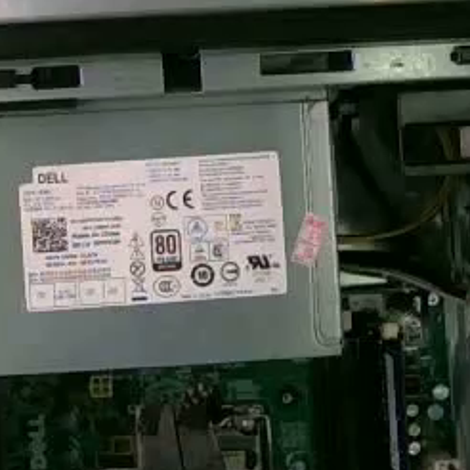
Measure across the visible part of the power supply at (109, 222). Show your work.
Real span ≈ 7.7 cm
Opposite edges: (103, 104), (118, 367)
Span in pixels = √((118 - 103)² + (367 - 104)²) = 263 px
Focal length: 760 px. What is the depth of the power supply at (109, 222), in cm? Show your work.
Depth = focal length × real span / span in pixels = 760 × 7.7 / 263 = 22.3 cm
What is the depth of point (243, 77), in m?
0.216
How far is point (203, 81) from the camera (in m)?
0.216
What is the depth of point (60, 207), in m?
0.222
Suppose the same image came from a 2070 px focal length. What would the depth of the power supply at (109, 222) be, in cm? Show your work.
Depth = focal length × real span / span in pixels = 2070 × 7.7 / 263 = 60.6 cm
